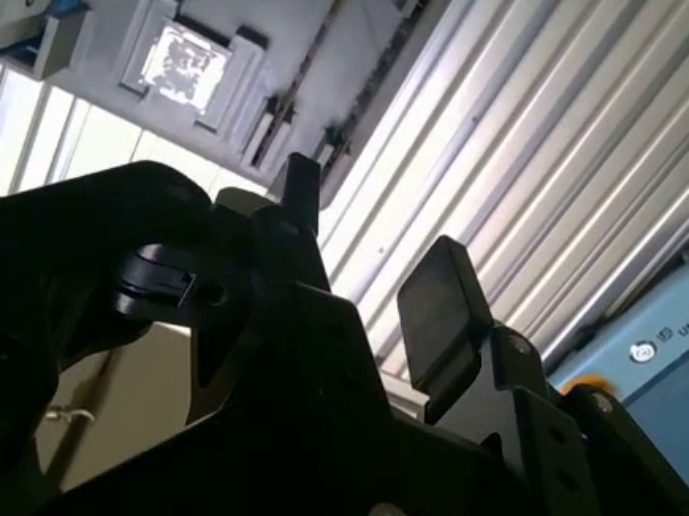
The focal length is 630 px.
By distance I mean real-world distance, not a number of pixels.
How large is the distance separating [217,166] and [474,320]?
267 mm

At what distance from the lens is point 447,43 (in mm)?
333

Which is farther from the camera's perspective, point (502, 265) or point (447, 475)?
point (502, 265)

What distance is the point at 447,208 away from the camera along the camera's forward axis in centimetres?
38.0

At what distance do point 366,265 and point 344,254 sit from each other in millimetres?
16

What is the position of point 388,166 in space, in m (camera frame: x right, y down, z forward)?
(0.026, -0.053, 0.367)

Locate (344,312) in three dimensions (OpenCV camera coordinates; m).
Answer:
(0.000, 0.008, 0.097)

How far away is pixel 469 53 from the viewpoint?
0.335 metres

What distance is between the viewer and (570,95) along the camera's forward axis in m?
0.347

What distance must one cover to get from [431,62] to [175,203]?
0.264m

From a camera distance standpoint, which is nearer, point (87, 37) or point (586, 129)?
point (87, 37)

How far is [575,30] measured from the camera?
330mm

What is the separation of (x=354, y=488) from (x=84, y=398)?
1.751 feet

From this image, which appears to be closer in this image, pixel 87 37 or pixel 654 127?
pixel 87 37

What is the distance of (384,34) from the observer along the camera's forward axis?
1.054ft

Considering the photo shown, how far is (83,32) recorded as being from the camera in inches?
12.52

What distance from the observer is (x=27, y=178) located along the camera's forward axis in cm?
36.6

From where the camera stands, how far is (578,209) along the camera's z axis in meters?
0.382

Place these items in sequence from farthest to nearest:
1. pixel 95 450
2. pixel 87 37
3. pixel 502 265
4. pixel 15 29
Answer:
pixel 95 450, pixel 502 265, pixel 87 37, pixel 15 29

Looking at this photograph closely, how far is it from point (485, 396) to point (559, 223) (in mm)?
304

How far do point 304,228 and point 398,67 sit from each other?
23.0 cm

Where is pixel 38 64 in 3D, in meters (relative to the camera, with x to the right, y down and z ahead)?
(-0.143, -0.091, 0.291)

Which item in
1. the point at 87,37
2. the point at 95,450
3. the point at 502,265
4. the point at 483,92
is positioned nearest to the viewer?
the point at 87,37
